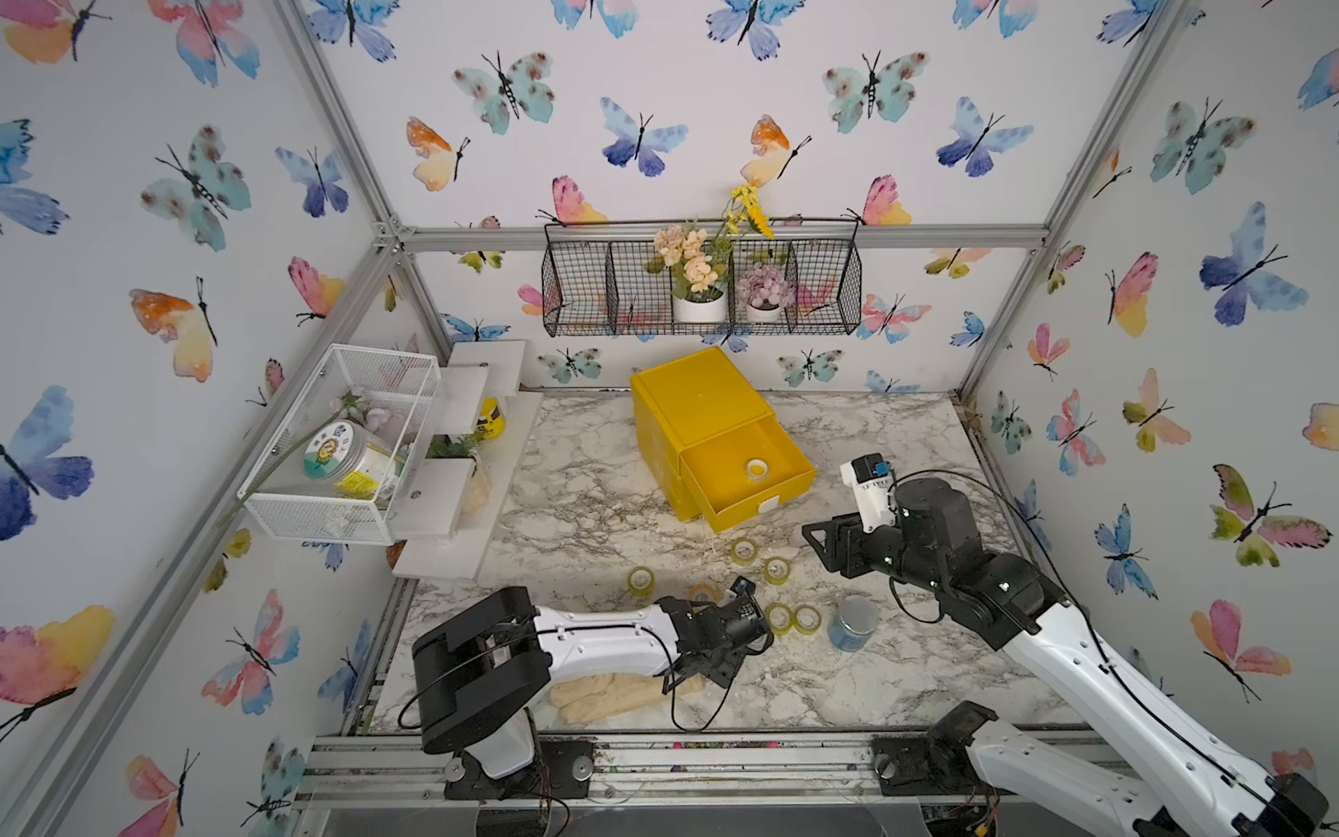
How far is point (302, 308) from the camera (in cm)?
78.4
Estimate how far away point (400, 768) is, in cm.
76.6
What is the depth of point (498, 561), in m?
0.97
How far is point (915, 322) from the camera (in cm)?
113.2
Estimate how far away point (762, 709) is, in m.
0.81
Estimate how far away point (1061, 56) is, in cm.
75.8
